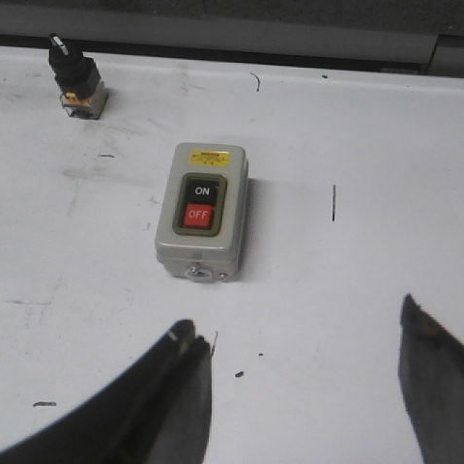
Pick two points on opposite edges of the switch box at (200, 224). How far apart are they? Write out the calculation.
Real span ≈ 10.5 cm
Edges: (193, 279), (211, 144)
Span in pixels = √((211 - 193)² + (279 - 144)²) = 136 px
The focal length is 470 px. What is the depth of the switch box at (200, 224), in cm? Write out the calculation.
Distance from the camera = focal length × real span / span in pixels = 470 × 10.5 / 136 = 36.3 cm
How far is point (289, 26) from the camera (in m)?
0.465
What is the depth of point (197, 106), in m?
0.461
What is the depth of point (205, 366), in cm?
11.2
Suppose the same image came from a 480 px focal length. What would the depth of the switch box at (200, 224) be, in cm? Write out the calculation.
Distance from the camera = focal length × real span / span in pixels = 480 × 10.5 / 136 = 37.1 cm
